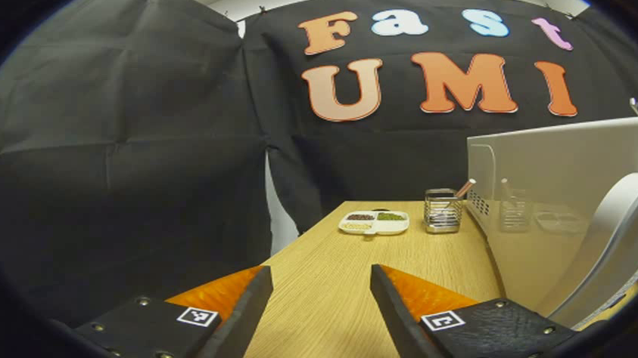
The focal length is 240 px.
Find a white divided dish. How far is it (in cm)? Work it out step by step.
Pixel: (375, 226)
Edge pixels: (339, 223), (409, 223)
Size in pixels = 409 - 339 = 70 px
Real size ≈ 17.7 cm
Distance from the camera = focal length * real size / size in pixels = 240 * 17.7 / 70 = 60.7 cm
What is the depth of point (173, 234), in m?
0.693
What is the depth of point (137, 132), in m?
0.612
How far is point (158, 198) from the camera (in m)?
0.661
